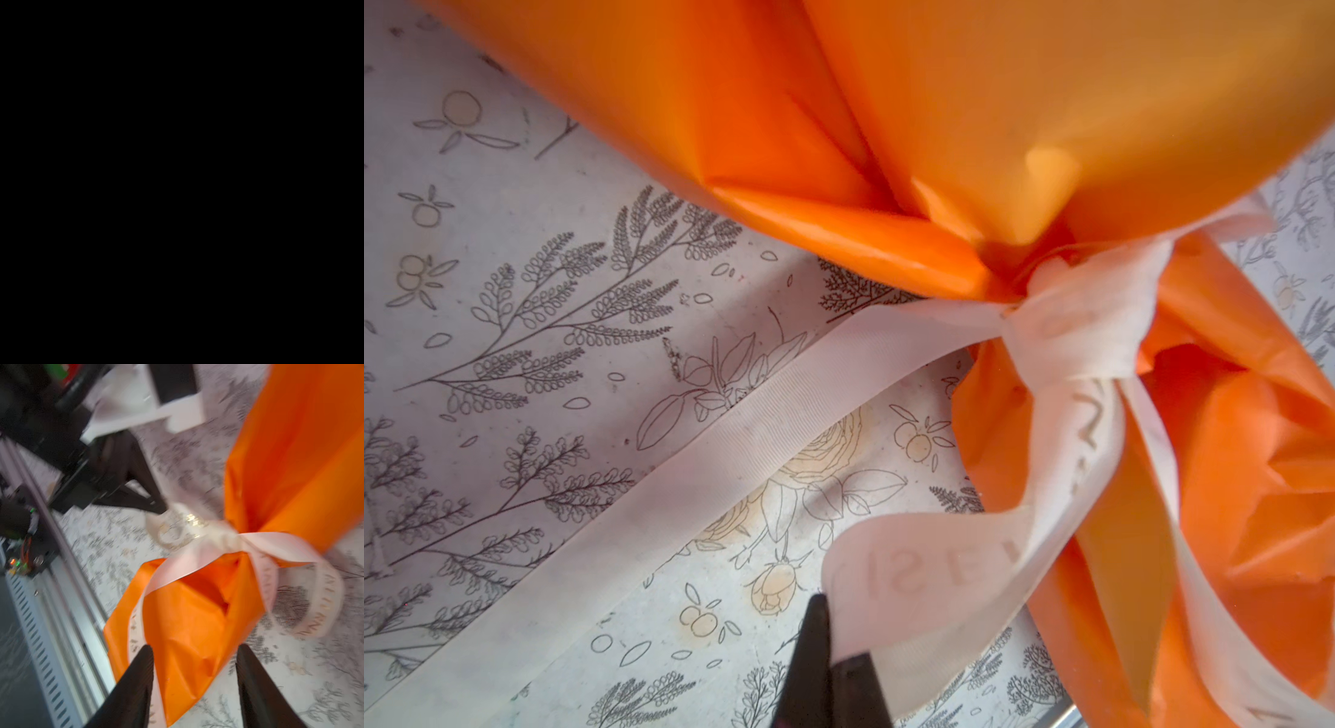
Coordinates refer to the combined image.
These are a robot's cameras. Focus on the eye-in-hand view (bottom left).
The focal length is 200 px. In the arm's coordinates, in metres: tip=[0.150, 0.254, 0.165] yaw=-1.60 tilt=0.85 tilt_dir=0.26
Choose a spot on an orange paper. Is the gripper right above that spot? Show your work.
Orange paper: at (184, 616)
Where the gripper would land: (225, 638)
Gap right in the picture ≈ -0.039 m
Gap up in the picture ≈ 0.018 m
Picture right, in the arm's axes = (cos(yaw), sin(yaw)) = (cos(-1.60), sin(-1.60)) = (-0.029, -1.000)
Picture up, in the arm's axes = (-sin(yaw), cos(yaw)) = (1.000, -0.029)
Move = gap right × picture right + gap up × picture up = -0.039 × (-0.029, -1.000) + 0.018 × (1.000, -0.029) = (0.019, 0.038) m
Target = tip + move = (0.150, 0.254) + (0.019, 0.038) = (0.169, 0.292) m
Length of the move = √(0.019² + 0.038²) = 0.042 m
Lined up (within 0.02 m)? 0.042 ≥ 0.02, so no
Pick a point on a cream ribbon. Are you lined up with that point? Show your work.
Cream ribbon: at (225, 540)
Where the gripper would land: (225, 638)
Gap right in the picture ≈ 0.007 m
Gap up in the picture ≈ 0.080 m
Picture right, in the arm's axes = (cos(yaw), sin(yaw)) = (cos(-1.60), sin(-1.60)) = (-0.029, -1.000)
Picture up, in the arm's axes = (-sin(yaw), cos(yaw)) = (1.000, -0.029)
Move = gap right × picture right + gap up × picture up = 0.007 × (-0.029, -1.000) + 0.080 × (1.000, -0.029) = (0.080, -0.009) m
Target = tip + move = (0.150, 0.254) + (0.080, -0.009) = (0.230, 0.245) m
Length of the move = √(0.080² + (-0.009)²) = 0.081 m
Lined up (within 0.02 m)? 0.081 ≥ 0.02, so no
